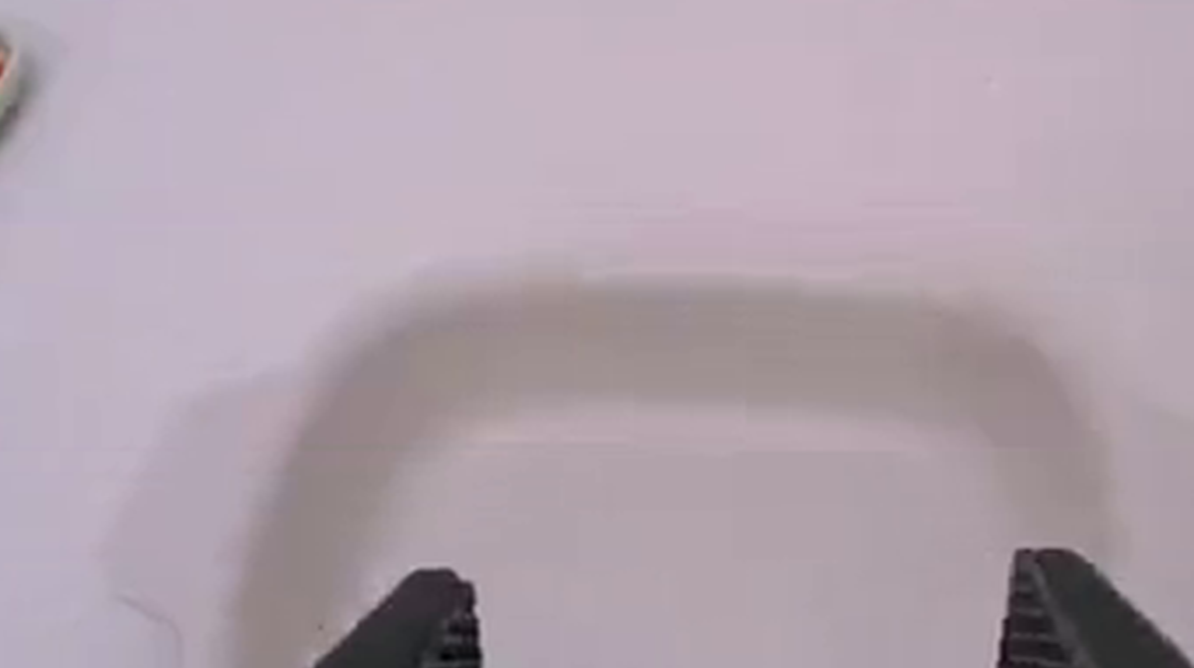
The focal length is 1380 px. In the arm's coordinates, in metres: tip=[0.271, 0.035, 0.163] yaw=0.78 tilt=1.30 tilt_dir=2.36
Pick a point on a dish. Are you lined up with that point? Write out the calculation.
Dish: at (698, 571)
Where the gripper would land if it went straight down: below the image
Gap right in the image ≈ -0.022 m
Gap up in the image ≈ 0.124 m
Image right, in the arm's axes = (cos(yaw), sin(yaw)) = (cos(0.78), sin(0.78)) = (0.711, 0.703)
Image up, in the arm's axes = (-sin(yaw), cos(yaw)) = (-0.703, 0.711)
Move = gap right · image right + gap up · image up = -0.022 · (0.711, 0.703) + 0.124 · (-0.703, 0.711) = (-0.103, 0.073) m
New position = tip + move = (0.271, 0.035) + (-0.103, 0.073) = (0.168, 0.108) m
Length of the move = √((-0.103)² + 0.073²) = 0.126 m
Lined up (within 0.02 m)? 0.126 ≥ 0.02, so no
